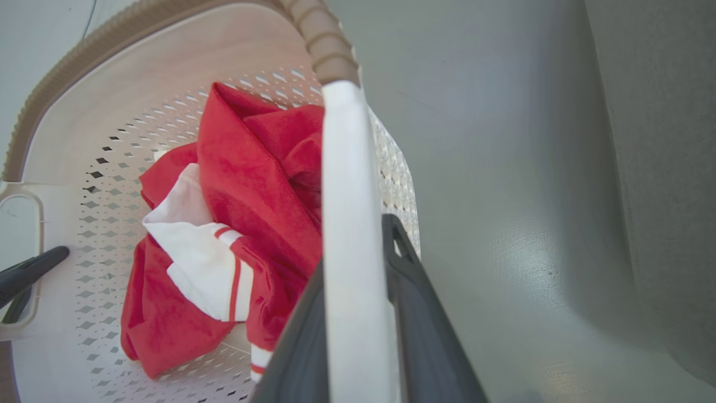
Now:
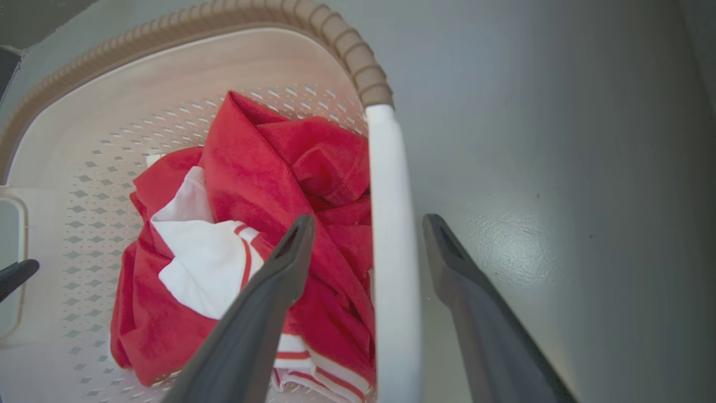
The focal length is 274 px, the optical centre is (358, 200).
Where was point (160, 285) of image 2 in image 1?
[169, 280]
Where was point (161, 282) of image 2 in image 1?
[169, 278]
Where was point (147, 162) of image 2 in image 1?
[155, 158]
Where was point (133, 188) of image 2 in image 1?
[140, 184]
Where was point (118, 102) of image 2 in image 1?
[123, 98]
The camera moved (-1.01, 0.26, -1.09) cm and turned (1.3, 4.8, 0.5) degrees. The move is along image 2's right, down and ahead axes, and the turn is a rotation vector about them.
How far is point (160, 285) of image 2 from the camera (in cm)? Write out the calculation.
Match in image 1: (169, 280)
Lens distortion: small
Corrected for the turn = (169, 280) rotated by (-1.3, -4.8, -0.5) degrees = (132, 294)
Parallax in x = 132 - 160 = -28 px
Pixels from centre = 132 - 358 = -226 px
Depth = (focal length × move right - pixels from centre × move ahead) / parallax = (274 × (-1.01) - (-226) × (-1.09)) / (-28) = (-276.74 - 246.34) / (-28) = -523.08 / (-28) = 18.7 cm
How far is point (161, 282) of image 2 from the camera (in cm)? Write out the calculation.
Match in image 1: (169, 278)
Lens distortion: small
Corrected for the turn = (169, 278) rotated by (-1.3, -4.8, -0.5) degrees = (132, 292)
Parallax in x = 132 - 161 = -29 px
Pixels from centre = 132 - 358 = -226 px
Depth = (focal length × move right - pixels from centre × move ahead) / parallax = (274 × (-1.01) - (-226) × (-1.09)) / (-29) = (-276.74 - 246.34) / (-29) = -523.08 / (-29) = 18.0 cm
